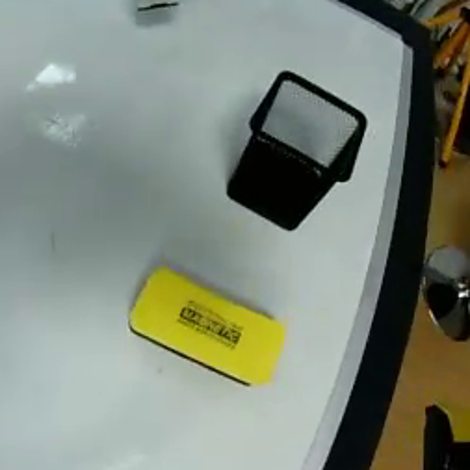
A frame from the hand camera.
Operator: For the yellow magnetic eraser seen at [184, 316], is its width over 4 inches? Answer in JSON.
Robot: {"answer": false}
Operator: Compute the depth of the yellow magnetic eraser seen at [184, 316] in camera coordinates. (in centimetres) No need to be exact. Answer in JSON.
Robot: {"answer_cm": 27}
